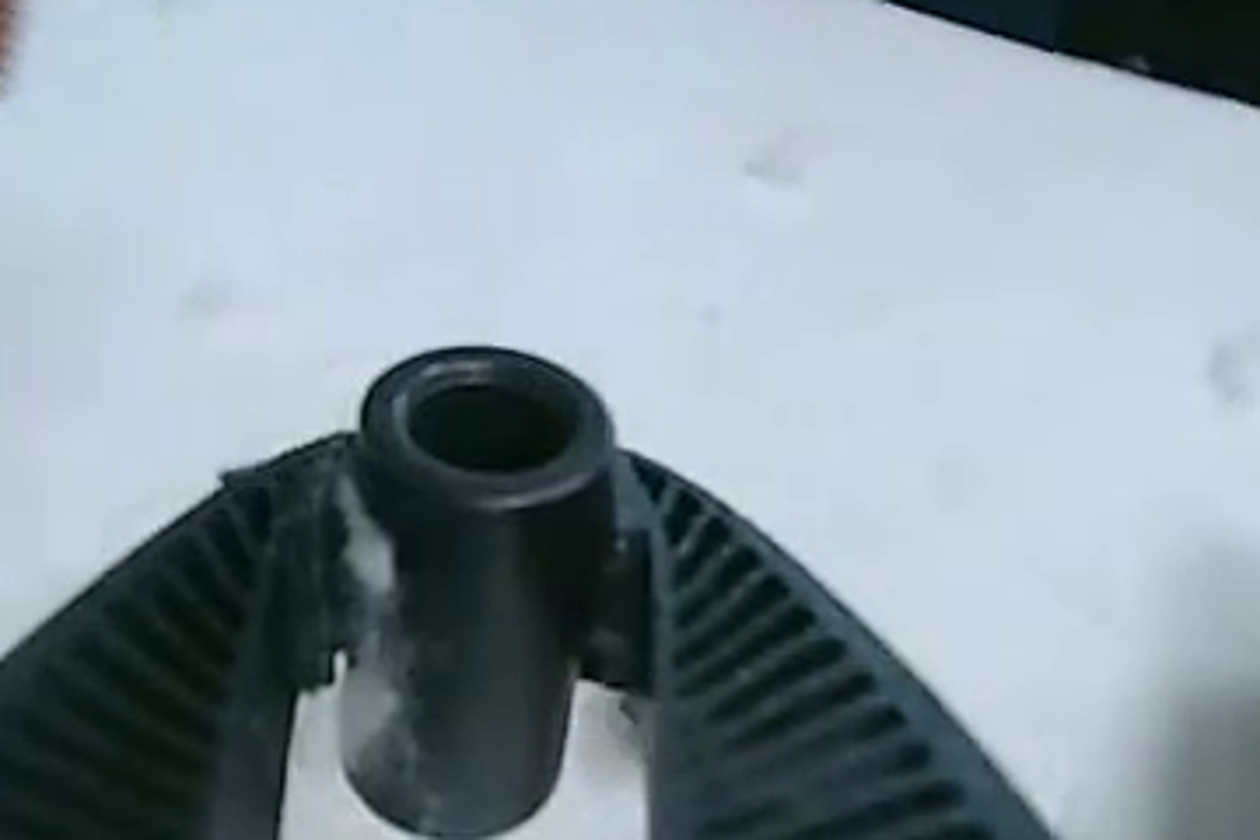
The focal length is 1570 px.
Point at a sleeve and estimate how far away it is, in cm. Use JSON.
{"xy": [477, 603], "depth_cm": 11.7}
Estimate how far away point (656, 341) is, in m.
0.335
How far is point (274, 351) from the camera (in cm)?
32.4
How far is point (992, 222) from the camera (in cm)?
38.0
